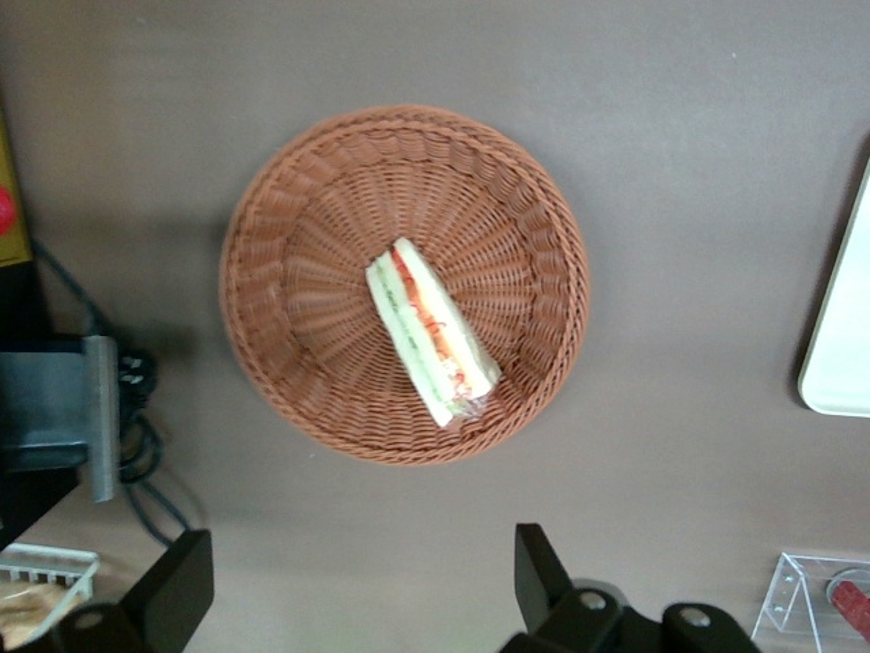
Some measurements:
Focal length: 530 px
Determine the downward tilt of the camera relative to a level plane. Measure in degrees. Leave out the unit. 72
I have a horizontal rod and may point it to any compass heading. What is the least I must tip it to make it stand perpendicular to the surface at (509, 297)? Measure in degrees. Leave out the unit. 84
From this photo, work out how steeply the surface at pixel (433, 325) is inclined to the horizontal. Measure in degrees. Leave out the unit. 40
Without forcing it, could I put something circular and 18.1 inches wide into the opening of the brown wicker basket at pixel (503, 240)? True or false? False.
